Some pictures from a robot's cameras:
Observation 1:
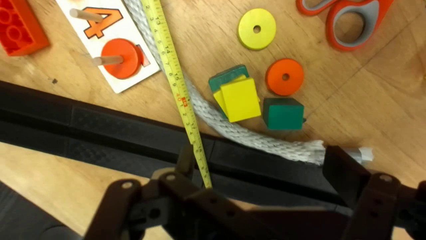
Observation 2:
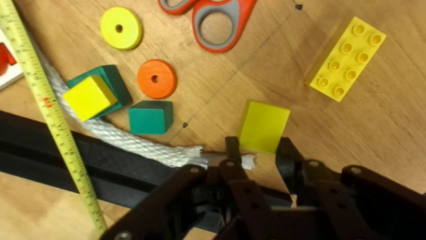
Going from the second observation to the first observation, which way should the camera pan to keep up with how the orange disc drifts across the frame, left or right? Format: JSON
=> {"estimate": "right"}
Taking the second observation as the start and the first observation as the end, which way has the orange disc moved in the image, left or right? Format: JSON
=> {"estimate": "right"}
